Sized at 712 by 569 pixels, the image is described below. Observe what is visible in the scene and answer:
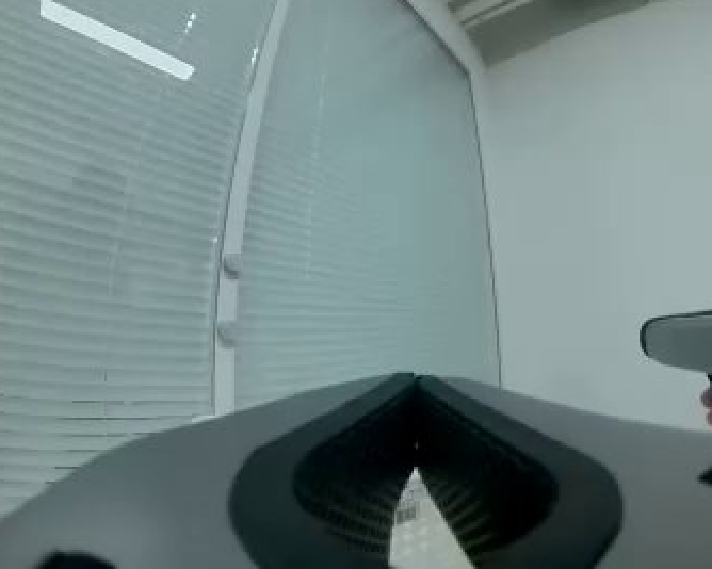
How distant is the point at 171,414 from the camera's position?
445 mm

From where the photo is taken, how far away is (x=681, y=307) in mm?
765

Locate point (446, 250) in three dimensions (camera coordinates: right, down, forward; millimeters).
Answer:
(294, -108, 1016)

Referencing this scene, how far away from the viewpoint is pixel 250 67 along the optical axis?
0.551 m

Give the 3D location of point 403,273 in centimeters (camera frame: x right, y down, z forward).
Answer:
(12.6, -2.7, 85.1)

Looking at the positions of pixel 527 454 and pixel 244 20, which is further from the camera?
pixel 244 20

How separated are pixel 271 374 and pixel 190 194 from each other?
325 mm

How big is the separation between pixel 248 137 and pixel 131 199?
0.233m

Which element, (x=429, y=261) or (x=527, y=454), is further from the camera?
(x=429, y=261)

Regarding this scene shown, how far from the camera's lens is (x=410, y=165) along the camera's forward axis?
91.8 centimetres

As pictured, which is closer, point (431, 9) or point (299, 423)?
point (299, 423)

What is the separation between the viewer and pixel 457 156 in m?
1.155

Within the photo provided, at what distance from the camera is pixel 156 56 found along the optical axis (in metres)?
0.423

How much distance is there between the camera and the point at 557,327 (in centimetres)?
105.0

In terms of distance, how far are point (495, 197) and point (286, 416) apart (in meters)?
1.384

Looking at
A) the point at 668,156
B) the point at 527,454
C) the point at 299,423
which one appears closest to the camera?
the point at 527,454

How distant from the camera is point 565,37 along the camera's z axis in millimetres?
1075

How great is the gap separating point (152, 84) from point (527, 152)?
1.341 meters

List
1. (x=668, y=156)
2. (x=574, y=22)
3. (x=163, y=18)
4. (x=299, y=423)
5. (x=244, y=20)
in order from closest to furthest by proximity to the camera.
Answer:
(x=299, y=423) → (x=163, y=18) → (x=244, y=20) → (x=668, y=156) → (x=574, y=22)

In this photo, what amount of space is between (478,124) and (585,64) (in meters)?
0.599

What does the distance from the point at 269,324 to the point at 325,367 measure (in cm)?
14.8

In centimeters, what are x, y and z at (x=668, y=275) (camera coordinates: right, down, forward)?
(105.6, 1.7, 80.0)

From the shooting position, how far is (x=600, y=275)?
96.1 cm
